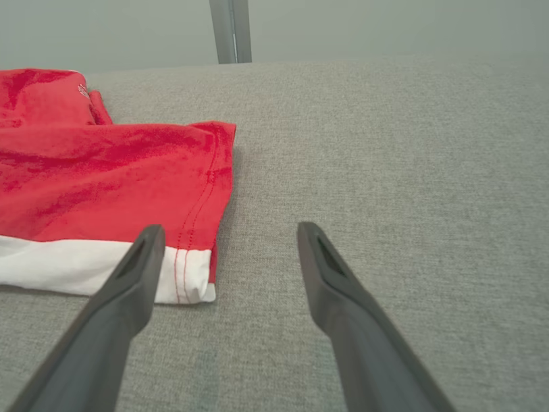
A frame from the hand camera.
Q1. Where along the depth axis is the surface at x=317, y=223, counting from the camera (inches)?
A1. About 7.5 in.

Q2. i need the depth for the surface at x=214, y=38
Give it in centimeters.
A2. About 67.3 cm.

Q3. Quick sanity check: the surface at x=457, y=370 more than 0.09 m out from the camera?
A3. Yes.

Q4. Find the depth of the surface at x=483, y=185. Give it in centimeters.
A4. About 21.1 cm.

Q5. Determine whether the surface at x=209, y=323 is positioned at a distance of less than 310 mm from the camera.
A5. Yes.

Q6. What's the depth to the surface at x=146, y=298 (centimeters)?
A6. About 8.2 cm.

